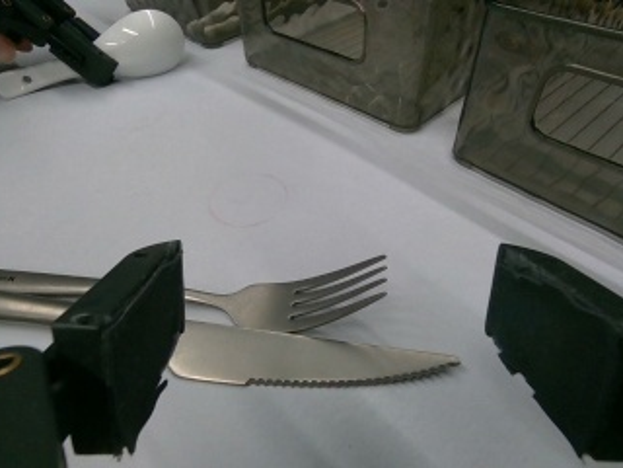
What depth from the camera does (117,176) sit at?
0.227 m

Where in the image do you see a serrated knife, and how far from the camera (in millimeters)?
[310,361], 146 millimeters

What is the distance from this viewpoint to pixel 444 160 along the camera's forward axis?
22.1 cm

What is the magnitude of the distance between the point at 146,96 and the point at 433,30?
0.629ft

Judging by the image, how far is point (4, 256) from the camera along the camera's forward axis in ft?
0.622

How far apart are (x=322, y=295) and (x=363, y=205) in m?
0.055

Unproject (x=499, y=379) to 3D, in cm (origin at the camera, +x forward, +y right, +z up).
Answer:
(14.0, 6.1, -4.7)

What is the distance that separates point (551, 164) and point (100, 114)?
0.871 ft

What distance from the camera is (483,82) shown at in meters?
0.189

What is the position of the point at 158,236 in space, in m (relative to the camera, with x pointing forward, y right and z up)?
(0.194, -0.071, -0.001)

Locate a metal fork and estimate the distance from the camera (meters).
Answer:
[310,293], 0.166 meters

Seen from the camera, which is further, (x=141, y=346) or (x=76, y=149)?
(x=76, y=149)

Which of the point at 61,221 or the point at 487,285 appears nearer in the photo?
the point at 487,285

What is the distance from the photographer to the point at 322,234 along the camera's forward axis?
0.621 feet

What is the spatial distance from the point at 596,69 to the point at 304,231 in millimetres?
125

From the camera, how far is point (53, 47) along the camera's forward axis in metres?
0.281

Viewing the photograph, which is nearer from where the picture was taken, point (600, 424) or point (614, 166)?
point (600, 424)

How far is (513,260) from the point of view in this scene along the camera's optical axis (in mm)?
91

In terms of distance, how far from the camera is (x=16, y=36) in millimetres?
275
